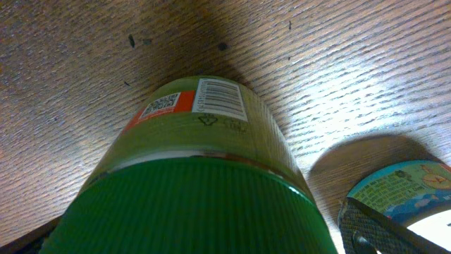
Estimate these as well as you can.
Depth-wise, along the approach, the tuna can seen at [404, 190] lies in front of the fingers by 1.6 cm.
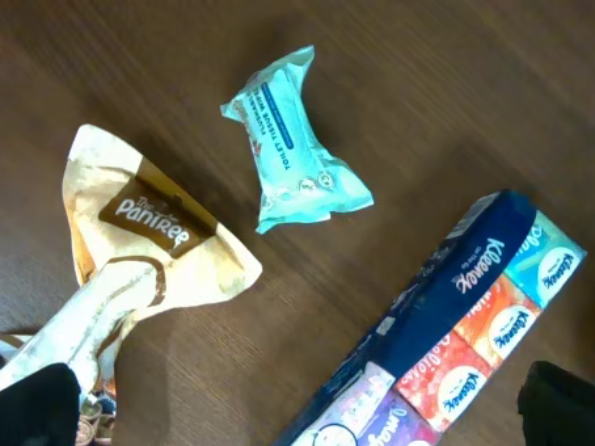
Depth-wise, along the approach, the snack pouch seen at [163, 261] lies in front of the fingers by 16.5 cm.
